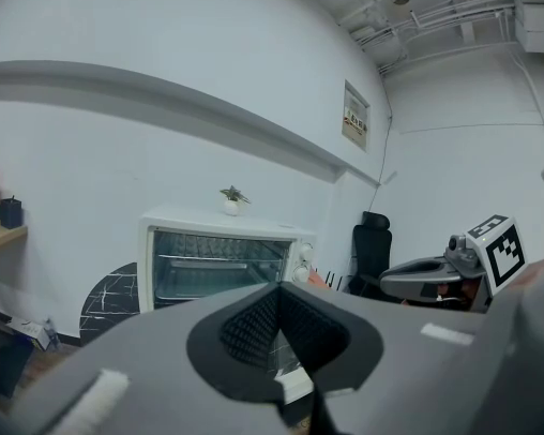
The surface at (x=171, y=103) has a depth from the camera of 607 millimeters.
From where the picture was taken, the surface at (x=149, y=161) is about 618 millimeters away.
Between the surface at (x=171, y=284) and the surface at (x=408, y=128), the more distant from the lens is the surface at (x=408, y=128).
